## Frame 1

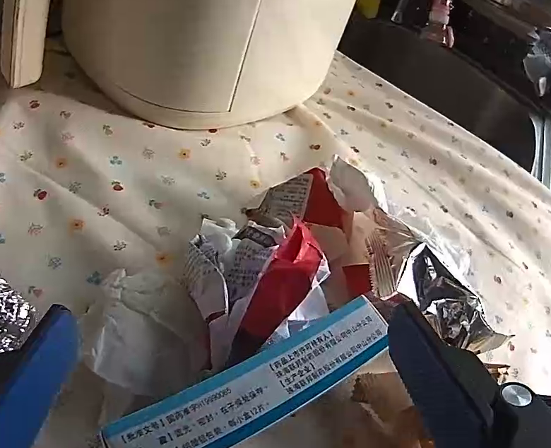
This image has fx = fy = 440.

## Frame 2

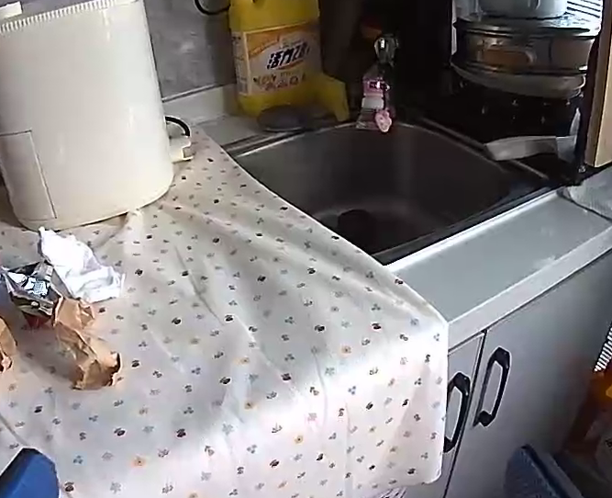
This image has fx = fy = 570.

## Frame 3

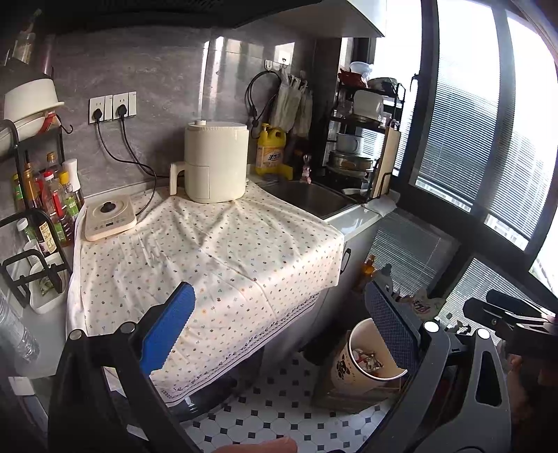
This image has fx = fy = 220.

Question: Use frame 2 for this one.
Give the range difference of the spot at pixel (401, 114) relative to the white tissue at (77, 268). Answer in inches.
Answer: 13.8 in

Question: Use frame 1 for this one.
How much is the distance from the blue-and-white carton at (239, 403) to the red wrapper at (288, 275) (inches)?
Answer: 2.1 in

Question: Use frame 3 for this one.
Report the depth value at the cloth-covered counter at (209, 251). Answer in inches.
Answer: 18.8 in

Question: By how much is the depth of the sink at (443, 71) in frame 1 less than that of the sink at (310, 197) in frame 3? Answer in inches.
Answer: 13.7 in

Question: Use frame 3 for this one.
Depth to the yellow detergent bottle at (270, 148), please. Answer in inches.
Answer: 37.0 in

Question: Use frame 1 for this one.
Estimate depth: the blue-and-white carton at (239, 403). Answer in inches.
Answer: 4.8 in

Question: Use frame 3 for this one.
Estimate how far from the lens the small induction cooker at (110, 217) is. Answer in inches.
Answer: 19.2 in

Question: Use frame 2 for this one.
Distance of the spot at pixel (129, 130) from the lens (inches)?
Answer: 23.3 in

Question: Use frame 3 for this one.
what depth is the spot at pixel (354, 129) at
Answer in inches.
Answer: 40.9 in

